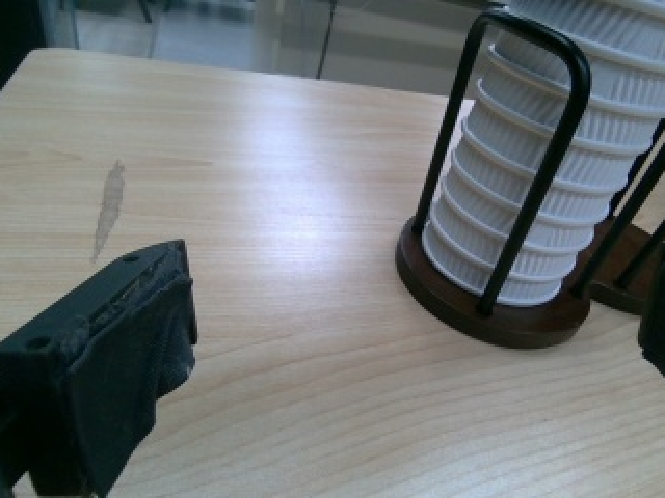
point x=15, y=137 depth estimate = 11.0 inches
point x=283, y=395 or point x=9, y=156 in front = point x=283, y=395
farther from camera (point x=264, y=96 vs point x=435, y=79) = point x=435, y=79
point x=441, y=113 range from camera = 18.6 inches
depth at point x=260, y=84 = 17.2 inches
